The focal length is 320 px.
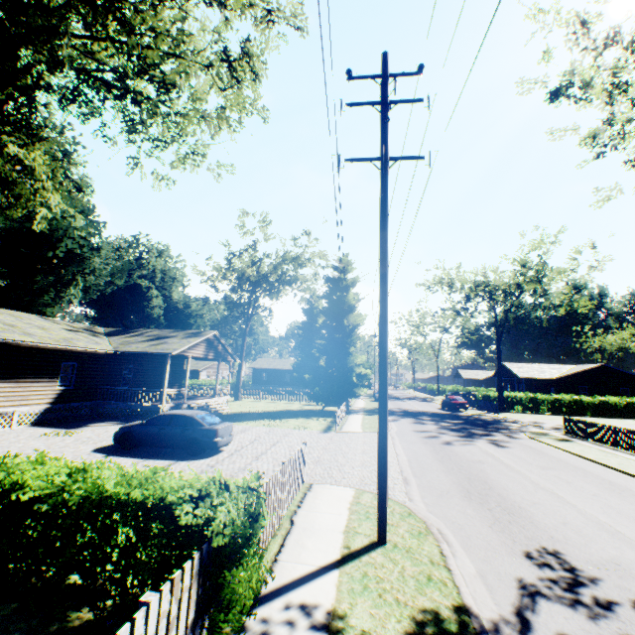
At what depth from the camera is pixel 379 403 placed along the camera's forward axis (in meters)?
6.94

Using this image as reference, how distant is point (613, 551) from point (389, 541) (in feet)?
15.8

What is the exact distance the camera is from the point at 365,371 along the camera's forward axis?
30453 millimetres

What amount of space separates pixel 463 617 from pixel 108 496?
17.4 feet

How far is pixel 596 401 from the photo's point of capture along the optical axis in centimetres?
3856

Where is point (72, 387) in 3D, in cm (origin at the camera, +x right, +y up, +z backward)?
(-1523, -435, -1977)

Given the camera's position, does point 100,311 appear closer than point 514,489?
No

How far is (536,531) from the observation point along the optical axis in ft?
24.6

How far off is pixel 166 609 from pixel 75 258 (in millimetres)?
32050

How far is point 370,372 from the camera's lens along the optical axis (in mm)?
30094

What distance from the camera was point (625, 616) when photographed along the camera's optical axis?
4.82 m

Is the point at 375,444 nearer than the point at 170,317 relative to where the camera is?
Yes

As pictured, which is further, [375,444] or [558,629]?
[375,444]

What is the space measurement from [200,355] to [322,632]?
23.1m

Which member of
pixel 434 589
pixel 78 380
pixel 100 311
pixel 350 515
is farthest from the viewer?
pixel 100 311

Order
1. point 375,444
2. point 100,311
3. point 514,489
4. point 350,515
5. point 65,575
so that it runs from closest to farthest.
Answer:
point 65,575
point 350,515
point 514,489
point 375,444
point 100,311

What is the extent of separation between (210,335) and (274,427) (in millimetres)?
10375

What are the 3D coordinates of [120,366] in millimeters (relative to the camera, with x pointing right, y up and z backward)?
(-14626, -3647, -23578)

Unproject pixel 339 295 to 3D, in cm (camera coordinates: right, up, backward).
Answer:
(217, 217, -3083)

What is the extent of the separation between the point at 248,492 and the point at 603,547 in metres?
7.93

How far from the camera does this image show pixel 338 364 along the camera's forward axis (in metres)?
29.8

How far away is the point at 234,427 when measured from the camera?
65.4 ft

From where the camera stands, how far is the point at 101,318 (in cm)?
5450
